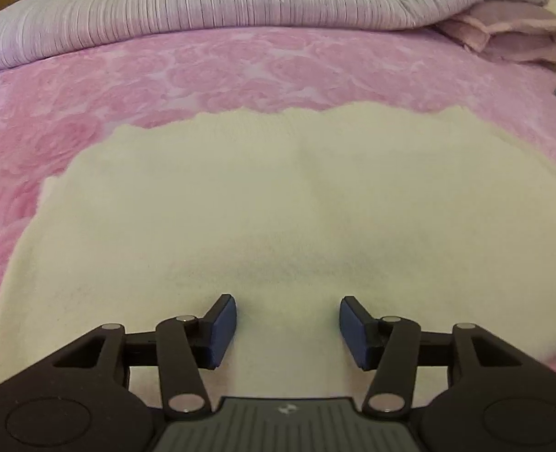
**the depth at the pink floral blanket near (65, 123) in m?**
0.359 metres

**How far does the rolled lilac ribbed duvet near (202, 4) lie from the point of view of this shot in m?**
0.614 metres

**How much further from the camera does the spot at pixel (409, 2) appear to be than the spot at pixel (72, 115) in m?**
0.314 metres

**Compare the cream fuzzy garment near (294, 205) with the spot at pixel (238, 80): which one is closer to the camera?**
the cream fuzzy garment near (294, 205)

